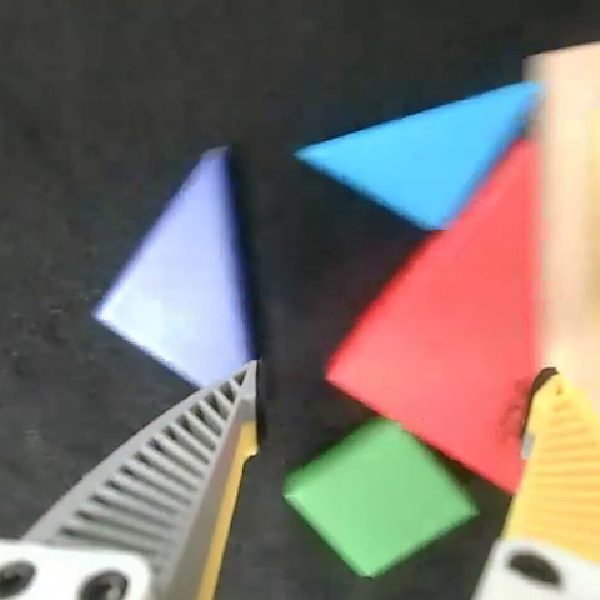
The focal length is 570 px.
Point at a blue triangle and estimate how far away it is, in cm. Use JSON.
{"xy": [420, 163], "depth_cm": 11.5}
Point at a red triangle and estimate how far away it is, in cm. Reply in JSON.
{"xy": [440, 355], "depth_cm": 12.6}
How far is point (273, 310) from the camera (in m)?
0.137
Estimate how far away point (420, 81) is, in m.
0.116
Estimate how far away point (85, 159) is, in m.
0.124
